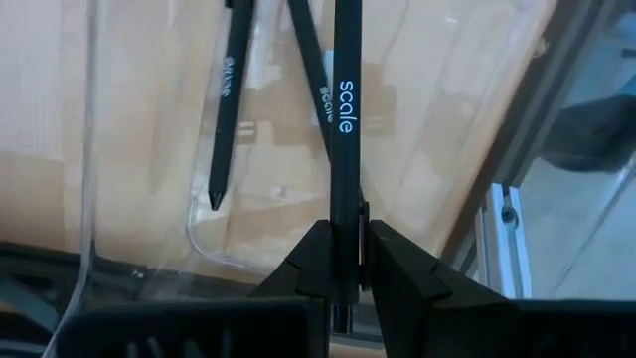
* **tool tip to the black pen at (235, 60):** 11 cm
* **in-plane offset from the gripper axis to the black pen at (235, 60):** left: 5 cm; up: 6 cm
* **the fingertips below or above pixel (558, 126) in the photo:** below
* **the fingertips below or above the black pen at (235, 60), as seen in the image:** below
